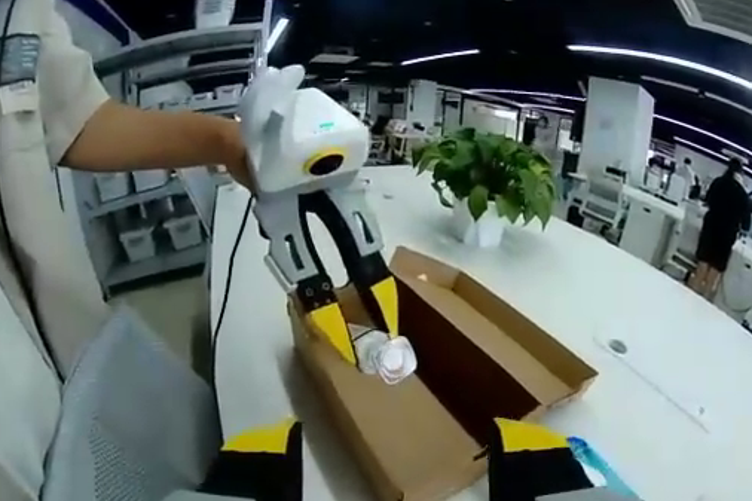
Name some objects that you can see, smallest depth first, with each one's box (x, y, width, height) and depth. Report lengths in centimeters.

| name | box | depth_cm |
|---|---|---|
| green potted plant | [413, 128, 141, 119] | 65.4 |
| white storage bin | [132, 169, 37, 23] | 162.0 |
| gray metal shelf | [89, 177, 97, 42] | 175.1 |
| white storage bin | [119, 226, 37, 36] | 186.7 |
| gray metal shelf | [104, 242, 104, 46] | 205.8 |
| white storage bin | [163, 214, 39, 36] | 208.5 |
| gray metal shelf | [132, 58, 124, 31] | 242.9 |
| white office chair | [580, 172, 44, 57] | 257.9 |
| white storage bin | [215, 83, 29, 17] | 259.7 |

